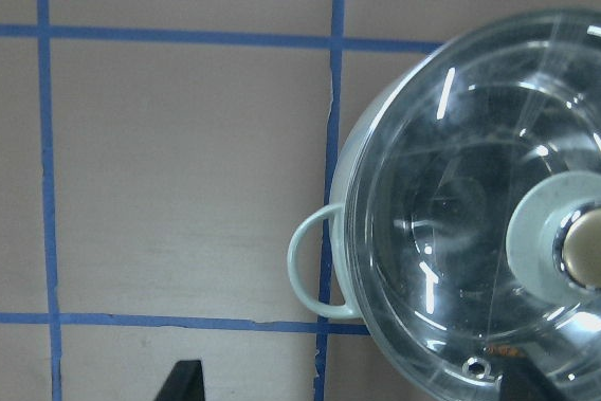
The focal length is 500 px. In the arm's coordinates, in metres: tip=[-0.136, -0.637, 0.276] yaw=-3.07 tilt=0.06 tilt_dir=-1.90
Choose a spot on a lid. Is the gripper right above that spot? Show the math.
Lid: pixel (495, 208)
Where the gripper would land: (328, 249)
Gap right in the image ≈ 0.125 m
Gap up in the image ≈ 0.037 m
Image right, in the arm's axes = (cos(yaw), sin(yaw)) = (cos(-3.07), sin(-3.07)) = (-0.997, -0.072)
Image up, in the arm's axes = (-sin(yaw), cos(yaw)) = (0.072, -0.997)
Move = gap right × image right + gap up × image up = 0.125 × (-0.997, -0.072) + 0.037 × (0.072, -0.997) = (-0.122, -0.046) m
New position = tip + move = (-0.136, -0.637) + (-0.122, -0.046) = (-0.258, -0.683) m
Distance to move = √((-0.122)² + (-0.046)²) = 0.130 m
Lined up (within 0.02 m)? 0.130 ≥ 0.02, so no
